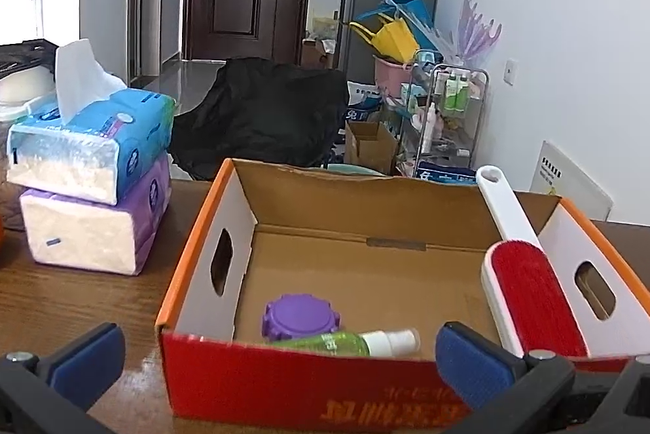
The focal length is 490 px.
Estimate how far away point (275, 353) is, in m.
0.23
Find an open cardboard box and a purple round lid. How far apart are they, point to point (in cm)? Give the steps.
Open cardboard box: pixel (304, 389), depth: about 24.3 cm
Purple round lid: pixel (298, 316), depth: about 33.0 cm
Gap in the image plane: about 2.0 cm
Depth gap = 33.0 - 24.3 = 8.7 cm
Straight-line distance = sqrt(gap in the image plane^2 + depth gap^2) = sqrt(2.0^2 + 8.7^2) = 8.9 cm
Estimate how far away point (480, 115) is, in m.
1.88
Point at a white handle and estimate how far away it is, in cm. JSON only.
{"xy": [509, 208], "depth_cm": 38.3}
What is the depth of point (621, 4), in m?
0.96
